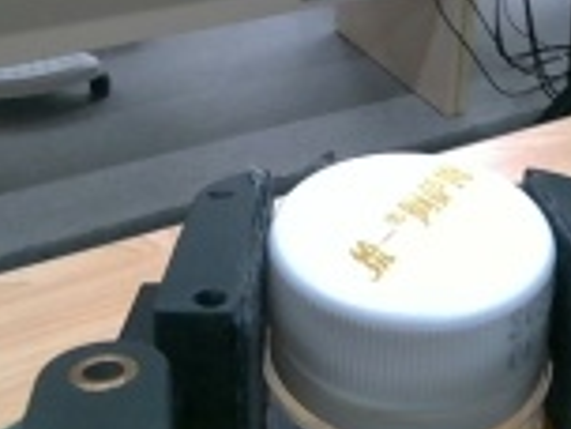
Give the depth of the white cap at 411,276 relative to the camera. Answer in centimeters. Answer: ~8.4 cm.
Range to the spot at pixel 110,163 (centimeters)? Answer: ~174.7 cm.
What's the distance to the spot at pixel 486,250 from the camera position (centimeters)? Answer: ~8.7 cm.
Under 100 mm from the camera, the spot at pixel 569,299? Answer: Yes.
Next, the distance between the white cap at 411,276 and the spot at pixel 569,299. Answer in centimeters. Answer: ~1.8 cm.
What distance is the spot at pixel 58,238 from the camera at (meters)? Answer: ~1.539 m.
